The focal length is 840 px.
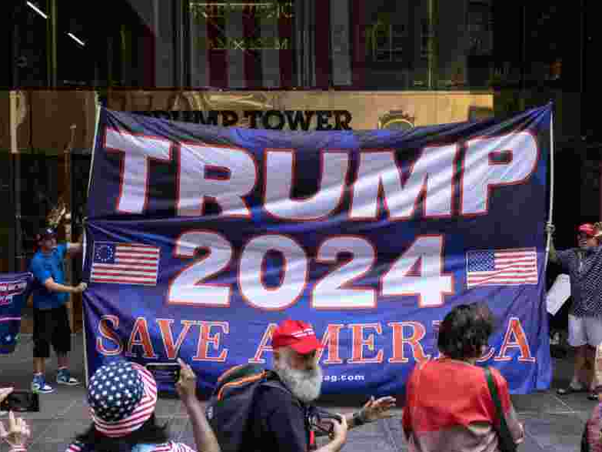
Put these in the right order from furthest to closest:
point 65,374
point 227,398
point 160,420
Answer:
point 65,374, point 160,420, point 227,398

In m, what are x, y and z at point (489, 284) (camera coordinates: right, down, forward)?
(1.71, 0.53, 7.62)

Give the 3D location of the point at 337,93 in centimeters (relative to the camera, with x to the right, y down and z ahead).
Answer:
(53, -190, 1201)

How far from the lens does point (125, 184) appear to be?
7.83m

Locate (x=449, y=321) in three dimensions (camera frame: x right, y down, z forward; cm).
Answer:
(62, 40, 351)

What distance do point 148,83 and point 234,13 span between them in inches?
65.1

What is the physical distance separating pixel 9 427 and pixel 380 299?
4.95 meters

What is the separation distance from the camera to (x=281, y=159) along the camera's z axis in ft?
25.8

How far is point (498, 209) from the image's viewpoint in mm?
7690

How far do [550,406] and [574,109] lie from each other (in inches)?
219

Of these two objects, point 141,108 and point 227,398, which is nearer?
point 227,398

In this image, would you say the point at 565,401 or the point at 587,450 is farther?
the point at 565,401

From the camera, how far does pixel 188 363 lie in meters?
7.62

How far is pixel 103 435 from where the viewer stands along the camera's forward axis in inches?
106

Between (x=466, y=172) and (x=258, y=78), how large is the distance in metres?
5.28

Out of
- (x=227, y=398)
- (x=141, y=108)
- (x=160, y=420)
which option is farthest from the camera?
(x=141, y=108)

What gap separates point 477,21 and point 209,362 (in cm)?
712

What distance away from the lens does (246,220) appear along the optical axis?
7826 millimetres

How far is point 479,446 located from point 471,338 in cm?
43

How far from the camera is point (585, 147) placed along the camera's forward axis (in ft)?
39.9

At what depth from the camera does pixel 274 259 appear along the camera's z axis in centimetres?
782

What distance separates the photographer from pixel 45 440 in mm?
6831

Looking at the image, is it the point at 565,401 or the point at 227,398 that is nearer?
the point at 227,398
